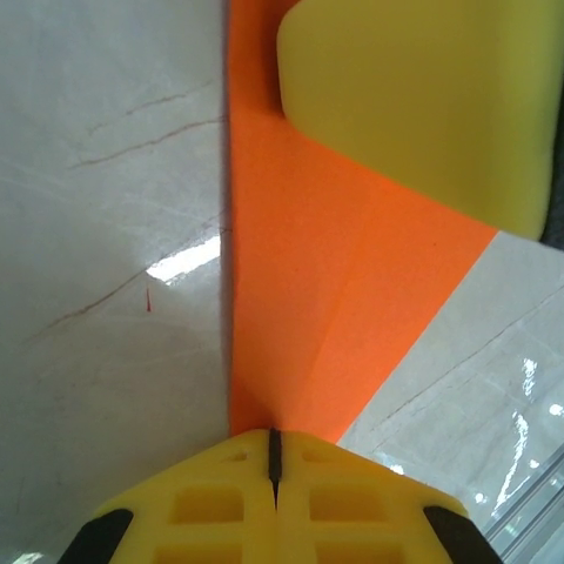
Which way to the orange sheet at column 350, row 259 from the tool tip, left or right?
right
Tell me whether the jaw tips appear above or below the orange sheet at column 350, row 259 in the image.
below
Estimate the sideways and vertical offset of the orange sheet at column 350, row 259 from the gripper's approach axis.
right: 0.014 meters, up: 0.037 meters
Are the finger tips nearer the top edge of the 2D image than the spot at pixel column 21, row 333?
no
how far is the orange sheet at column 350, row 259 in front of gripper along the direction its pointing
0.014 meters
